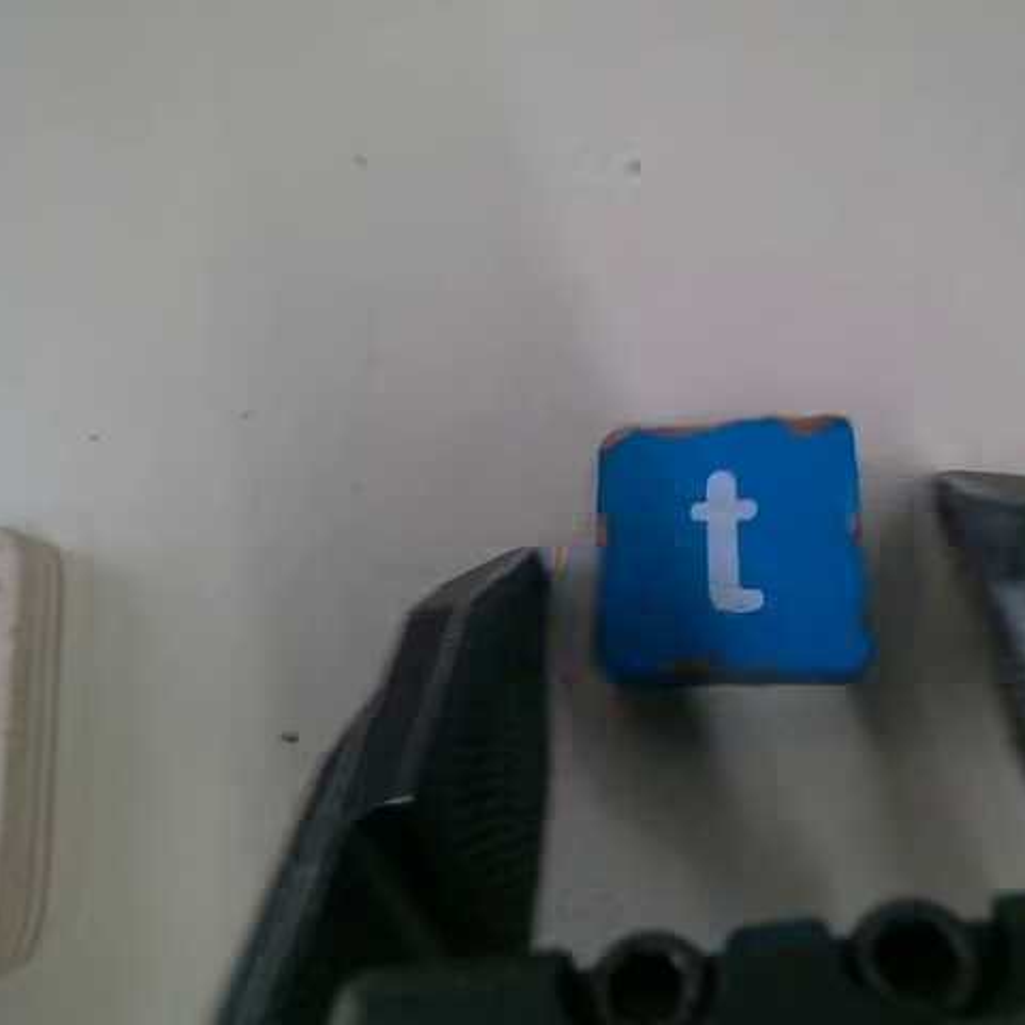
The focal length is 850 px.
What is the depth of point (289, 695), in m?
0.110
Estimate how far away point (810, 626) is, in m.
0.092
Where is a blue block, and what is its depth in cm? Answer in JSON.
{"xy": [729, 524], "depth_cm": 9.7}
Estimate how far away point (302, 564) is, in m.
0.115
